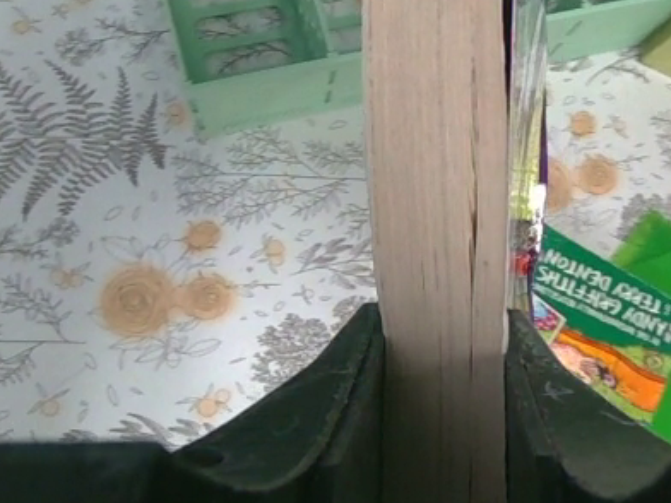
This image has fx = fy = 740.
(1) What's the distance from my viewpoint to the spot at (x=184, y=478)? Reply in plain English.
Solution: Maybe 0.043 m.
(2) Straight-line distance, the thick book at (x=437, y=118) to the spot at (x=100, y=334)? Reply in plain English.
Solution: Around 0.401 m, point to point.
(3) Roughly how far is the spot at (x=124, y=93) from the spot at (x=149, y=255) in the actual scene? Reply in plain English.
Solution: My estimate is 0.106 m.
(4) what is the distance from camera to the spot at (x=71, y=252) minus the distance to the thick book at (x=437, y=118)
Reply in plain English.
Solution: Around 0.367 m, I think.
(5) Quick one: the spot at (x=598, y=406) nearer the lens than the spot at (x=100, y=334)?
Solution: Yes
